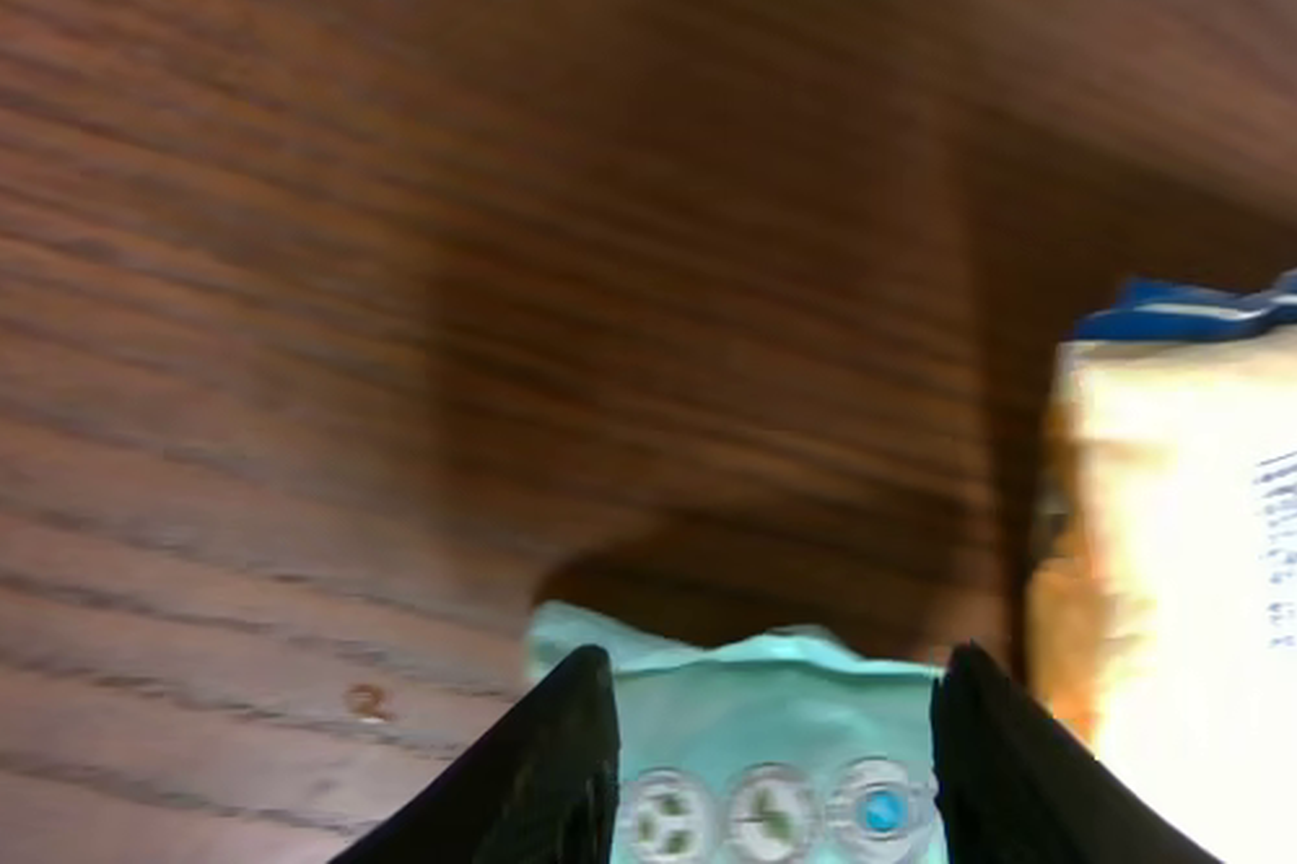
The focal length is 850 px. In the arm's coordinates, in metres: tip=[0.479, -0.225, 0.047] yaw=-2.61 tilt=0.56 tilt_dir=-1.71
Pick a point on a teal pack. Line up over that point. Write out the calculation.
Teal pack: pixel (771, 725)
Going straight down, the gripper lands at: (656, 589)
Error right in the picture ≈ 0.011 m
Error up in the picture ≈ -0.016 m
Picture right, in the arm's axes = (cos(yaw), sin(yaw)) = (cos(-2.61), sin(-2.61)) = (-0.862, -0.507)
Picture up, in the arm's axes = (-sin(yaw), cos(yaw)) = (0.507, -0.862)
Move = error right × picture right + error up × picture up = 0.011 × (-0.862, -0.507) + (-0.016) × (0.507, -0.862) = (-0.018, 0.008) m
Target = tip + move = (0.479, -0.225) + (-0.018, 0.008) = (0.461, -0.217) m
Length of the move = √((-0.018)² + 0.008²) = 0.01970 m
Lined up before moving (within 0.02 m)? 0.01970 < 0.02, so yes
